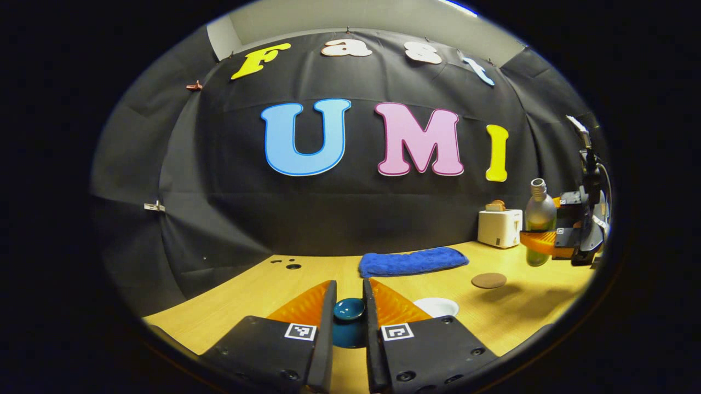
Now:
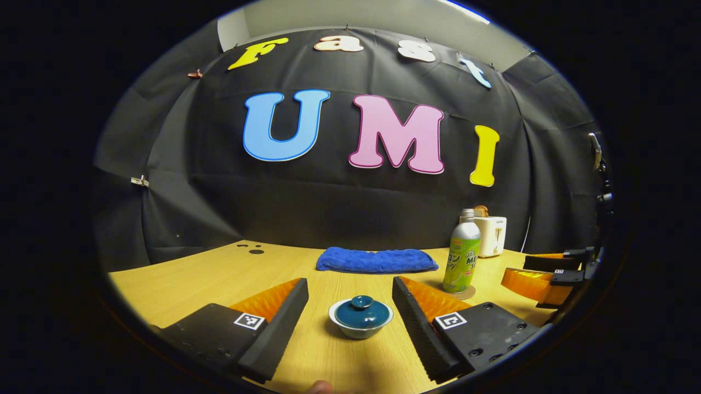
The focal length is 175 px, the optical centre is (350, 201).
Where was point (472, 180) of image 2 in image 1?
[488, 177]
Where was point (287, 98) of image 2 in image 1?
[307, 108]
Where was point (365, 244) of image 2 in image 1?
[399, 247]
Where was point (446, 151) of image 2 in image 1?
[464, 153]
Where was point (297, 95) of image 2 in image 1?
[316, 105]
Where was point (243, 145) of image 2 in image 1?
[267, 161]
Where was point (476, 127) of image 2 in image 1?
[488, 126]
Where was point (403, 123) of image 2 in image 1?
[424, 129]
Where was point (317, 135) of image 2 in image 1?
[344, 146]
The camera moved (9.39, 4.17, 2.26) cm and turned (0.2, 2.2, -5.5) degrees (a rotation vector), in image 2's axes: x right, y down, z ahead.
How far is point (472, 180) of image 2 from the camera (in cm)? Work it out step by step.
Same point in image 1: (488, 177)
Lens distortion: too large to triangulate
Depth: about 59.4 cm
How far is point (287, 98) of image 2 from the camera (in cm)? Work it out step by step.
Same point in image 1: (307, 108)
Lens distortion: too large to triangulate
Depth: about 53.2 cm
